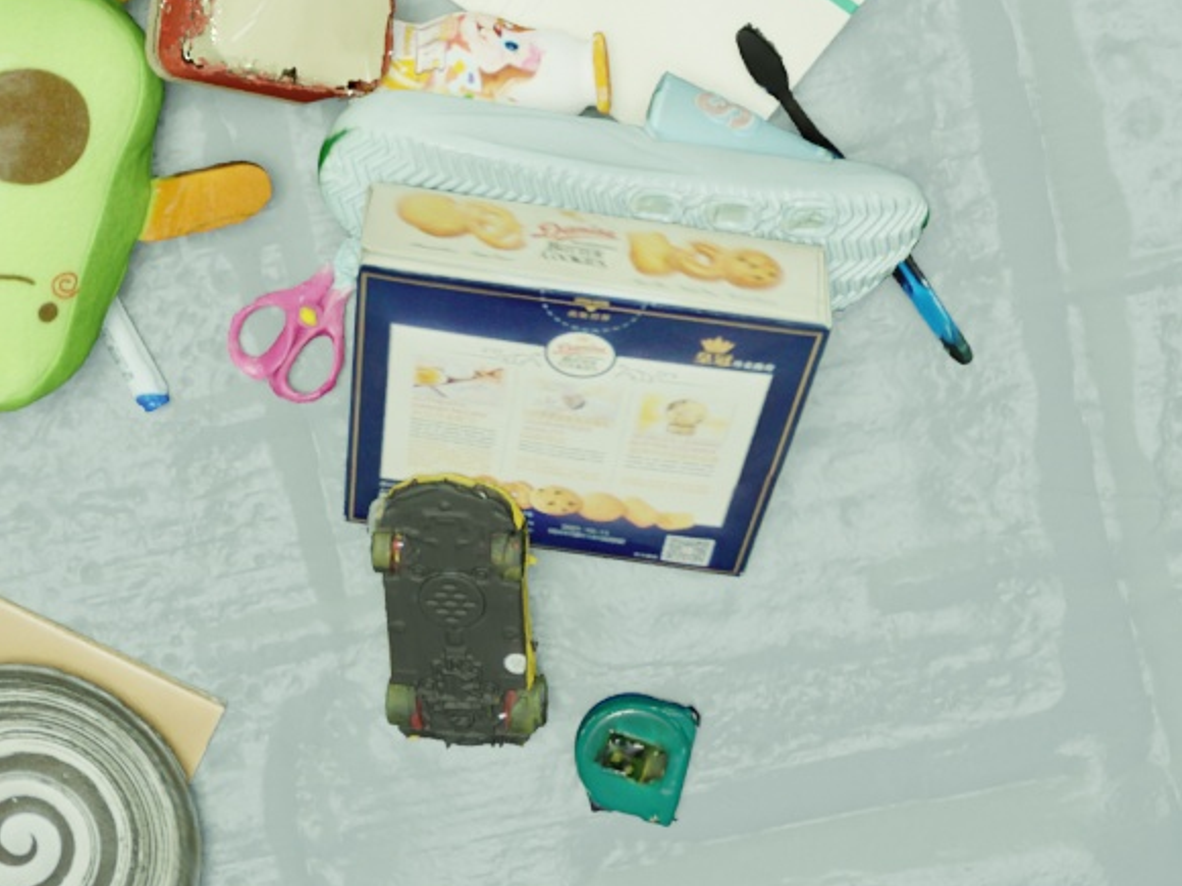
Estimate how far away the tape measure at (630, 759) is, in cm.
85.4
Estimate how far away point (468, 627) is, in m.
0.799
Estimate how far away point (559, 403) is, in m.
0.750
